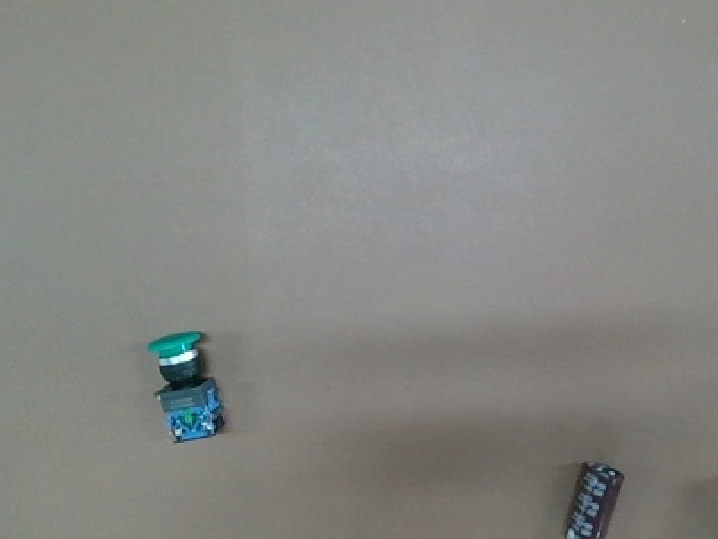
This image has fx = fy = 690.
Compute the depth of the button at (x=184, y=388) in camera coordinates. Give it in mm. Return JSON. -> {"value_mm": 515}
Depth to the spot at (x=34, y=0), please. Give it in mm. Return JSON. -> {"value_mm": 540}
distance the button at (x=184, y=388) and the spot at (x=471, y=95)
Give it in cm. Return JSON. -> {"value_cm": 30.0}
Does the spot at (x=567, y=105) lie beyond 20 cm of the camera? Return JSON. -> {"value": true}
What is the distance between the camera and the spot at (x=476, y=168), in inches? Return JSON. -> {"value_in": 20.0}
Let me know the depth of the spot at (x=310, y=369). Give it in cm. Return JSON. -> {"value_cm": 53.4}
